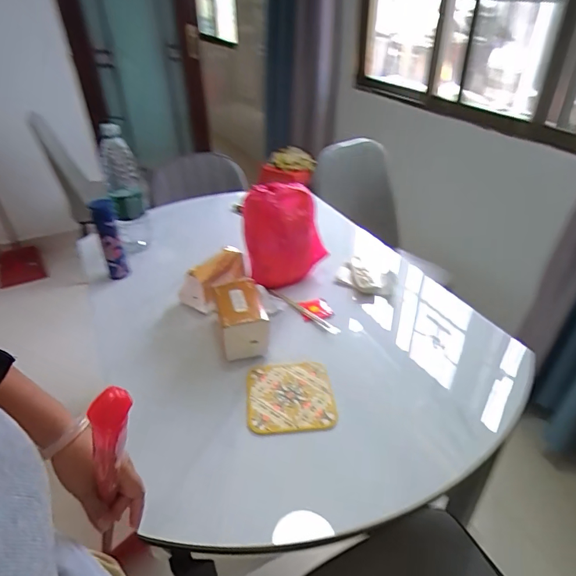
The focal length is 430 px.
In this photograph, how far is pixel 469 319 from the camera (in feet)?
7.50

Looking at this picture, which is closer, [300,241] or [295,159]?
[300,241]

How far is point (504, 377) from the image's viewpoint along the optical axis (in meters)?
2.46

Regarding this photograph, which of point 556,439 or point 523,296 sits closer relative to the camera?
point 556,439

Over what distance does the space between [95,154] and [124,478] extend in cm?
206.9

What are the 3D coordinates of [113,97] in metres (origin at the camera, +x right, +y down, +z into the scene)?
(-0.904, -0.985, 2.239)

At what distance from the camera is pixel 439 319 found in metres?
2.52

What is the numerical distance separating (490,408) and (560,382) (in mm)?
904

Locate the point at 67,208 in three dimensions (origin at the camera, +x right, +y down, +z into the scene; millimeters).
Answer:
(-1108, -399, 2175)

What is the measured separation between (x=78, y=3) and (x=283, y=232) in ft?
6.31

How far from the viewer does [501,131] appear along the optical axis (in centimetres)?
160.9

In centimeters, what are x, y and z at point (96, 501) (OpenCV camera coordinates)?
(-21.1, 23.5, 47.8)

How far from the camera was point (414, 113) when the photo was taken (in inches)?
76.24

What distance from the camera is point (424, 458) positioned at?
7.710ft

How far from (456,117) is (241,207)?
1.00 meters

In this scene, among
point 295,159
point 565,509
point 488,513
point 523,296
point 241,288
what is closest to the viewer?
point 241,288

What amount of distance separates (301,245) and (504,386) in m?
2.06

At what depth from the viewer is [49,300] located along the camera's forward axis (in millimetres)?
1690

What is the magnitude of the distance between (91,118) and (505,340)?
7.993 feet

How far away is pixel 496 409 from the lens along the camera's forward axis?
239.5 centimetres

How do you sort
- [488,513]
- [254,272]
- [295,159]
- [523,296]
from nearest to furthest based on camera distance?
1. [254,272]
2. [488,513]
3. [523,296]
4. [295,159]

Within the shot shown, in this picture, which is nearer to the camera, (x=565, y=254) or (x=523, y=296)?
(x=565, y=254)

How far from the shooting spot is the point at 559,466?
1543 mm
